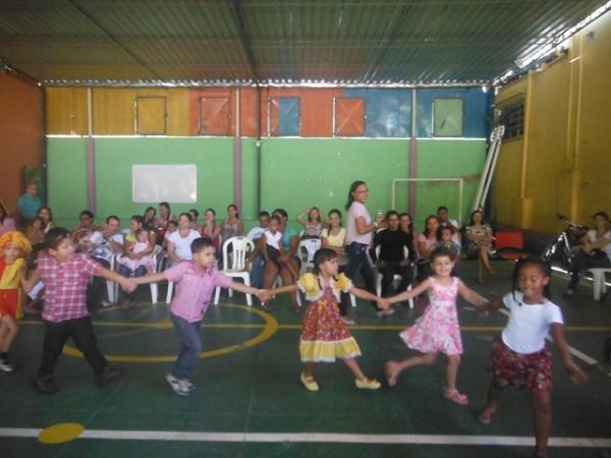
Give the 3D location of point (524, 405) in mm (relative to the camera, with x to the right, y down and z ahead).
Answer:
(1665, 1341, 3609)

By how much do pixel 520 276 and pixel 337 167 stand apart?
9399 mm

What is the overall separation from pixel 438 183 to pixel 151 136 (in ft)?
24.5

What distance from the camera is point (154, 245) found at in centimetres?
734

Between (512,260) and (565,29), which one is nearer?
(565,29)

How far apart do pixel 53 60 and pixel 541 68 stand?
34.6ft

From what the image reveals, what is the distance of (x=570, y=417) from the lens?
3410mm

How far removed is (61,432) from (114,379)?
860 mm

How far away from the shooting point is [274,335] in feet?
17.6

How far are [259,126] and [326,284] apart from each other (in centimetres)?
895

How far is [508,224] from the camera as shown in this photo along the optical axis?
1166cm

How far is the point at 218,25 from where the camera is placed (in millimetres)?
8352

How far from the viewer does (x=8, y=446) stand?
2990 millimetres

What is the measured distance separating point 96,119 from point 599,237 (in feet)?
37.5

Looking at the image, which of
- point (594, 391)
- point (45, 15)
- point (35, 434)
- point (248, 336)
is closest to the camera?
point (35, 434)

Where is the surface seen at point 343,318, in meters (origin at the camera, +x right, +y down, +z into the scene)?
(0.48, 1.12, 5.95)

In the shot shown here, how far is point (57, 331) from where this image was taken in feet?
12.4

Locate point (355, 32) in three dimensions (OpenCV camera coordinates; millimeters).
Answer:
(907, -3547, 8562)

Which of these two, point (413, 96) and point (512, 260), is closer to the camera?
point (512, 260)

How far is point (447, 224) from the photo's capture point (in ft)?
24.3

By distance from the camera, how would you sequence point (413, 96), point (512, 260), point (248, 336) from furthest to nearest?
point (413, 96), point (512, 260), point (248, 336)

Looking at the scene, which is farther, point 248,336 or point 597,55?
point 597,55

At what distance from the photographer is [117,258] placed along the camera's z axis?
7363 mm
